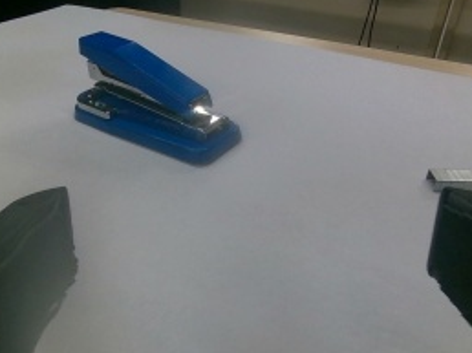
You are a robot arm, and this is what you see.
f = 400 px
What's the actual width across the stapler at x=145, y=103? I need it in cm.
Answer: 6 cm
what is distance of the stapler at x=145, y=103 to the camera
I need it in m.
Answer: 0.28 m
